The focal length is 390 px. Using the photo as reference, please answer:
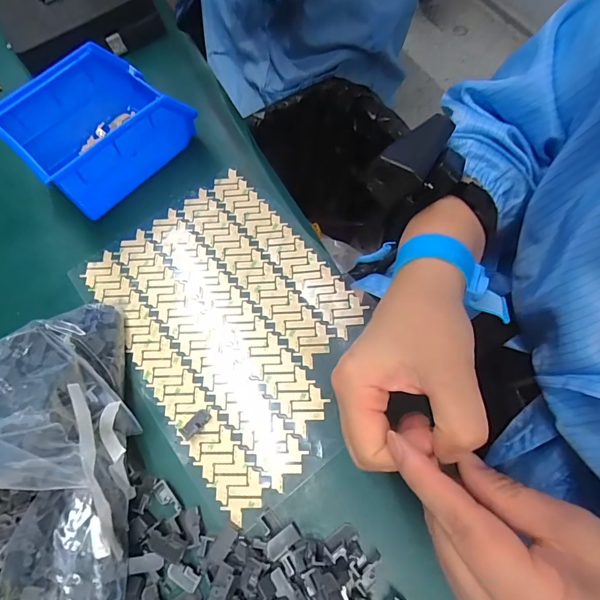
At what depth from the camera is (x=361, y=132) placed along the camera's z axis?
0.583 metres

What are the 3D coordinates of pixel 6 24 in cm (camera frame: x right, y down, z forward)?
(-31.4, -29.4, 38.5)

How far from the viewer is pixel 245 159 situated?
359 mm

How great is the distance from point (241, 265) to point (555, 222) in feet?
0.720

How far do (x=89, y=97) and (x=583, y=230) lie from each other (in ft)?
1.362

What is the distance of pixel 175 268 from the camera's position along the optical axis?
1.061 feet

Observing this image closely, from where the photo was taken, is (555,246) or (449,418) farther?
(555,246)

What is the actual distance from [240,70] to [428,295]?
57.9 centimetres

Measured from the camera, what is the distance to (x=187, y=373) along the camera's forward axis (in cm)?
29.0

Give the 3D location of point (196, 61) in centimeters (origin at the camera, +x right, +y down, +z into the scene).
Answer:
(-11.5, -26.2, 41.3)

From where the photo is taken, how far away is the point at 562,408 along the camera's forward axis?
26.4 cm

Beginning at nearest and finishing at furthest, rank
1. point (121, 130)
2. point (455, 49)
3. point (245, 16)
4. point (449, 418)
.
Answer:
point (449, 418) < point (121, 130) < point (245, 16) < point (455, 49)

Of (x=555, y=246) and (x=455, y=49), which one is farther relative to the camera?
(x=455, y=49)

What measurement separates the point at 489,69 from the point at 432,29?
32.4 cm

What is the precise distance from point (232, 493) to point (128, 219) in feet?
0.796

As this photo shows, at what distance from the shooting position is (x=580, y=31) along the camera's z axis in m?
0.231

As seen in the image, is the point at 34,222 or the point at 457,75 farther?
the point at 457,75

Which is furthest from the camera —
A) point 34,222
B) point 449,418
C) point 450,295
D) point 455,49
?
point 455,49

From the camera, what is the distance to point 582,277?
9.80 inches

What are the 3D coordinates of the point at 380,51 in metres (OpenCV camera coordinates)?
(0.117, -0.367, 0.574)

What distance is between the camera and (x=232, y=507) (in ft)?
0.844

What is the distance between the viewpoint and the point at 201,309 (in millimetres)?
310

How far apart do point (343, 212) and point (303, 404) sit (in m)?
0.516
